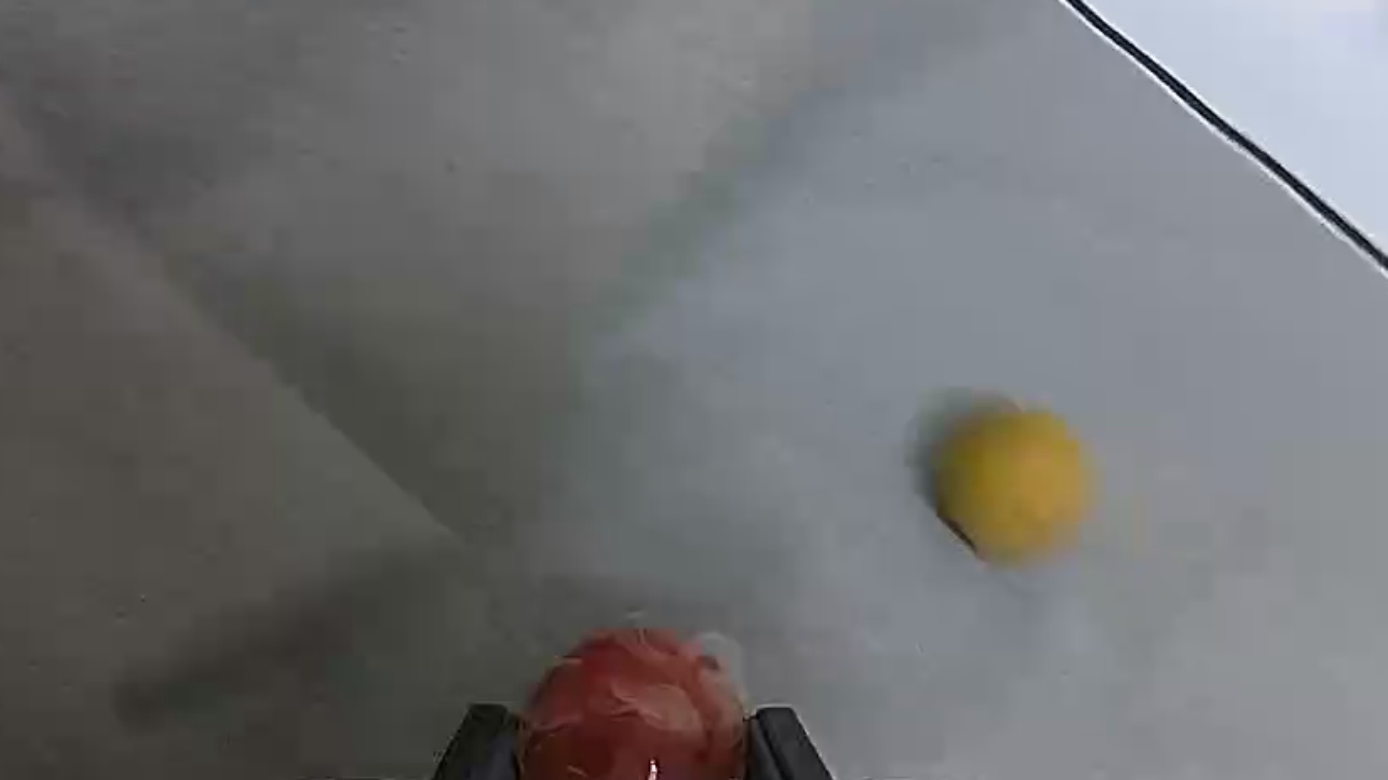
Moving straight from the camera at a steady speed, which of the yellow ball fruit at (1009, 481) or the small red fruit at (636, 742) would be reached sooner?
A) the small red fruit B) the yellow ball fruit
A
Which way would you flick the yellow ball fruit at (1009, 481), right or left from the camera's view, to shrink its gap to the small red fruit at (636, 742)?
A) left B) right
A
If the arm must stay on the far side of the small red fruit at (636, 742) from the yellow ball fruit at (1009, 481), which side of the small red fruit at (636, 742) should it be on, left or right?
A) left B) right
A
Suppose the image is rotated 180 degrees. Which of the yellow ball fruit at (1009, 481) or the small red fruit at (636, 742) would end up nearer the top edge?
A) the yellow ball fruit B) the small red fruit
B
